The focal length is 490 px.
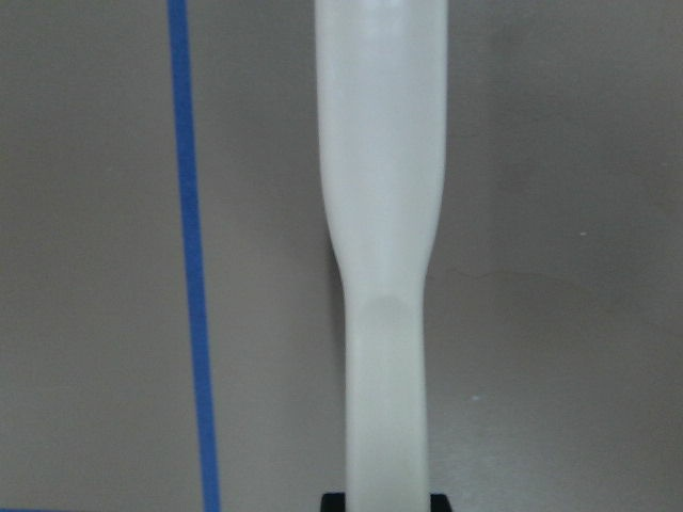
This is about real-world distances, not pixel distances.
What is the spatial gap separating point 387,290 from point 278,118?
141 mm

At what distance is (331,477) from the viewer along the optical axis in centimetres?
27.2

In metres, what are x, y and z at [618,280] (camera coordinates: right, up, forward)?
(0.136, -0.013, 0.243)

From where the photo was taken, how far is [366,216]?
146 millimetres

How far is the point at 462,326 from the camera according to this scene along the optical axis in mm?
254

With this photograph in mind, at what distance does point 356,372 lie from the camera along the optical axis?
14.6 centimetres

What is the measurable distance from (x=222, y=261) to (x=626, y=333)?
8.26 inches

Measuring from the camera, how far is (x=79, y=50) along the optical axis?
0.26m

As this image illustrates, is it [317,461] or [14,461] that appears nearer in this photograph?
[317,461]

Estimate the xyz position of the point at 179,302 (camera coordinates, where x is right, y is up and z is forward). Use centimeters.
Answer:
(-8.9, -2.6, 26.9)

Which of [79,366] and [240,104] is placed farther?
[79,366]

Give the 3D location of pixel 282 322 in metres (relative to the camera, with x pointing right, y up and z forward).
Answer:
(-0.032, -0.037, 0.264)

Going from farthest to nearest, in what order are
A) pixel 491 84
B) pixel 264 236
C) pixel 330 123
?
pixel 264 236 > pixel 491 84 > pixel 330 123

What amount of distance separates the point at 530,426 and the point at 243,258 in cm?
17.4

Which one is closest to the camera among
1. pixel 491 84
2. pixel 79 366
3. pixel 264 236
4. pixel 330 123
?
pixel 330 123

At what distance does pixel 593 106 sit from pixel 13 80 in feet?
0.98

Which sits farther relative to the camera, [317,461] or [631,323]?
[317,461]

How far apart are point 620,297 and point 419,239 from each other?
0.15 metres

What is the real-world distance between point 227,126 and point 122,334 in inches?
5.09

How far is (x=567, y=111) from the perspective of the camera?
0.775 ft

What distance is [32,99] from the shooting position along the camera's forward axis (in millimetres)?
264

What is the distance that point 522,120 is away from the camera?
23.9 cm

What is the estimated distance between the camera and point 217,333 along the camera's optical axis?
269 mm
